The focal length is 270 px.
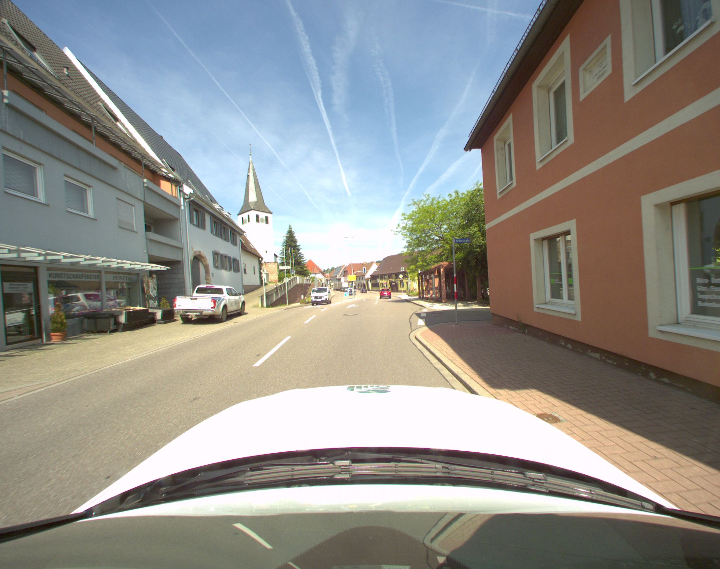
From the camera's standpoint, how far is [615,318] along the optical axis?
3.91 m

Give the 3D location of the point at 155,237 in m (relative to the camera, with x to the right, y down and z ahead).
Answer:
(-11.00, -2.33, 14.14)

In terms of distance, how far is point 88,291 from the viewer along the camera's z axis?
37.1 ft

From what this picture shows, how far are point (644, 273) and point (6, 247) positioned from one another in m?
13.2

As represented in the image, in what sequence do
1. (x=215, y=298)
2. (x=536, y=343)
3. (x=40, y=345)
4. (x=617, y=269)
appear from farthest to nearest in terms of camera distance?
(x=215, y=298), (x=40, y=345), (x=536, y=343), (x=617, y=269)

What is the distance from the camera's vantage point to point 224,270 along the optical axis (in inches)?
978

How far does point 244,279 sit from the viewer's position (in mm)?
31341

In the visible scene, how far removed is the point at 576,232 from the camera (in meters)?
4.53

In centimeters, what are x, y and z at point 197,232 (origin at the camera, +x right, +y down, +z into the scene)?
(-1214, -363, 1949)

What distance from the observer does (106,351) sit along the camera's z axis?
287 inches

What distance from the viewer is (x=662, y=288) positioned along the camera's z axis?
341 cm

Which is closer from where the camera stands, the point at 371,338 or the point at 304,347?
the point at 304,347

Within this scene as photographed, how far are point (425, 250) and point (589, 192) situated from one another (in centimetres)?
2126

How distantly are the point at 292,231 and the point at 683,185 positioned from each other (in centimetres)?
7441

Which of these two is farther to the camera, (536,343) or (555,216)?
(536,343)

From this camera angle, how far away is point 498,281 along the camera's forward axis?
8.03 metres

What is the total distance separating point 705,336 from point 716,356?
0.19 metres

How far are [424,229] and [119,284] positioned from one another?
20198 millimetres

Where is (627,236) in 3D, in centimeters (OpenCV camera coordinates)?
(374, -65, 384)

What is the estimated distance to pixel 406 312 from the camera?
48.1 ft

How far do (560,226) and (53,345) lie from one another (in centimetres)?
1340

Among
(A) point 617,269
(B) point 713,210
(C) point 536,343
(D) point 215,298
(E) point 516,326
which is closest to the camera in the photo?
(B) point 713,210

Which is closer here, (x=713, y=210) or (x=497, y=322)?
(x=713, y=210)
